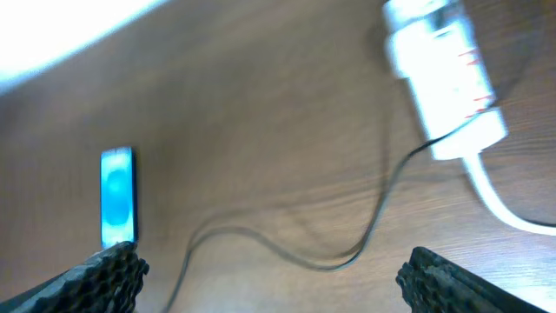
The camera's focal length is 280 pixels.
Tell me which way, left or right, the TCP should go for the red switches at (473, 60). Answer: Right
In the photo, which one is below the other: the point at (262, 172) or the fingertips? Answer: The fingertips
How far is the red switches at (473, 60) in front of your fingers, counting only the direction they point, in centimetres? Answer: 25.6 cm
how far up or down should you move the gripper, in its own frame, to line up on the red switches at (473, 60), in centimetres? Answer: Up by 3.8 cm
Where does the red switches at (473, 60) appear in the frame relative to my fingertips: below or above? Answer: Above
